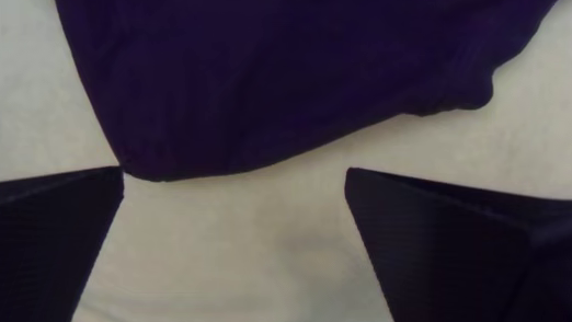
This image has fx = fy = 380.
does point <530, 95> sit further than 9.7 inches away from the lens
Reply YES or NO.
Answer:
NO
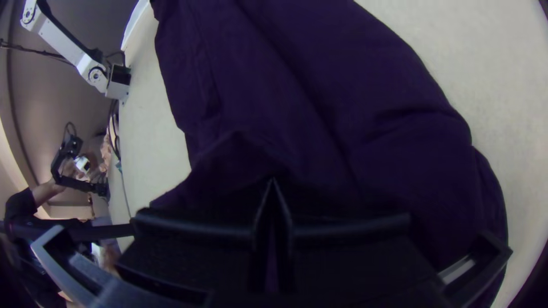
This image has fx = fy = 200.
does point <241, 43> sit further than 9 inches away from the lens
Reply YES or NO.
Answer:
NO
